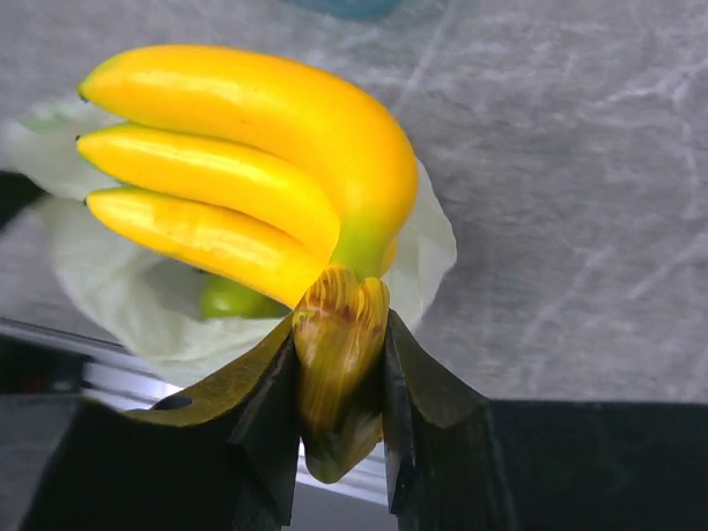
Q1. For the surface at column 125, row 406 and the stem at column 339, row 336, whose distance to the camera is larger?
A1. The surface at column 125, row 406

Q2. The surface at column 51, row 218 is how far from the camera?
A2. 0.347 m

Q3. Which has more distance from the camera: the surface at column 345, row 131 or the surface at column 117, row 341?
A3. The surface at column 117, row 341

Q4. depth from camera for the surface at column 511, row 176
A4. 0.419 m

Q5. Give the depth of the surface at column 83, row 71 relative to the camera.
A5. 0.518 m

